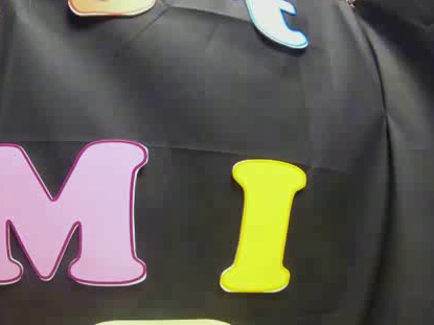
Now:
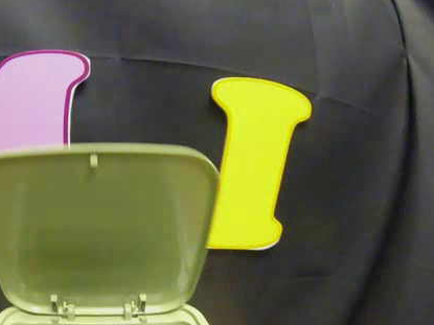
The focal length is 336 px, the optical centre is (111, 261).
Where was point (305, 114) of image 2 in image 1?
[302, 183]
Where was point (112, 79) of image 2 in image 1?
[163, 164]
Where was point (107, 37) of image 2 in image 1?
[158, 130]
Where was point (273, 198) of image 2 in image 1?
[281, 250]
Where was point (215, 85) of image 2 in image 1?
[235, 167]
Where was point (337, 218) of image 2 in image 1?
[334, 263]
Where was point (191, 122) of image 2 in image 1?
[220, 197]
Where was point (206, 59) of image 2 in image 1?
[228, 146]
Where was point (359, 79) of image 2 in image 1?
[345, 149]
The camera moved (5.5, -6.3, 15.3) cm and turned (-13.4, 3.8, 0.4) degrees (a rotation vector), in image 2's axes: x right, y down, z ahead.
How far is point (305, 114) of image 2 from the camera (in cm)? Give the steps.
In image 1: (302, 183)
Lens distortion: too large to triangulate
Depth ~ 39.5 cm
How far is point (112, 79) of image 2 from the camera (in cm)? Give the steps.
In image 1: (163, 164)
Lens distortion: too large to triangulate
Depth ~ 37.6 cm
